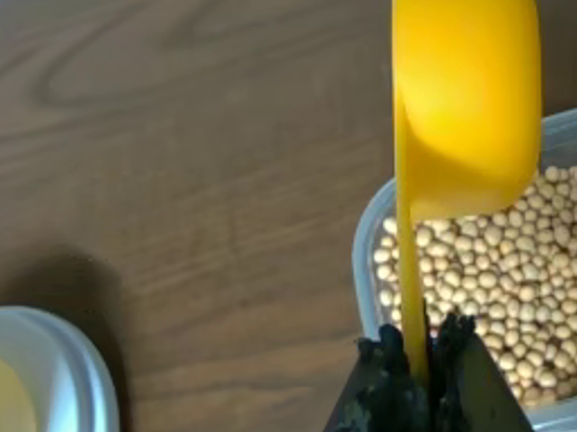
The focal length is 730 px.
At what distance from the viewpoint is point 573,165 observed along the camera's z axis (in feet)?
0.99

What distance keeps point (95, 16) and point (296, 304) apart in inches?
10.59

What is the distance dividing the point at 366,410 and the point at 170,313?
13.55 inches

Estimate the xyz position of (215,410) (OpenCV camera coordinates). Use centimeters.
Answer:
(-3.4, 9.6, 38.7)

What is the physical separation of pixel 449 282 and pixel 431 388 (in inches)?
8.34

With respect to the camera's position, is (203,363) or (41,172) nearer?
(203,363)

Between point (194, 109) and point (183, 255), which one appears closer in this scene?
point (183, 255)

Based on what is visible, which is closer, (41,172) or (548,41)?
(548,41)

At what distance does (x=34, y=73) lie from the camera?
52.7cm

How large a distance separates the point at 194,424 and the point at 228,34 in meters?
0.24

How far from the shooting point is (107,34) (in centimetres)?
51.5

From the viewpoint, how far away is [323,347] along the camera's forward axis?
0.38 meters

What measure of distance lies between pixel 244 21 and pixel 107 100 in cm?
10.3

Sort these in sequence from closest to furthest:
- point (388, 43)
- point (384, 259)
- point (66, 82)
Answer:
point (384, 259) < point (388, 43) < point (66, 82)

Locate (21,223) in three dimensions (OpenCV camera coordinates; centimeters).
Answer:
(-16.0, 0.3, 48.1)

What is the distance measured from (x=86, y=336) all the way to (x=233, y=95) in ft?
0.52

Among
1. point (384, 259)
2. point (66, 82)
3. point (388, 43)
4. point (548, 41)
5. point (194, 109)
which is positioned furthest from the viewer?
point (66, 82)

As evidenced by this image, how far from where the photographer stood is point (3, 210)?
491mm

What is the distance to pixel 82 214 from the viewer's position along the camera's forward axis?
18.31 inches

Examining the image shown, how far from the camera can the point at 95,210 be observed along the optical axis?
46.2 cm

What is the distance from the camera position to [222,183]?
17.09 inches

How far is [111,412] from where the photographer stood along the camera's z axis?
389 mm

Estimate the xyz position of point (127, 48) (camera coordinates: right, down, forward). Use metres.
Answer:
(-0.106, -0.113, 0.503)
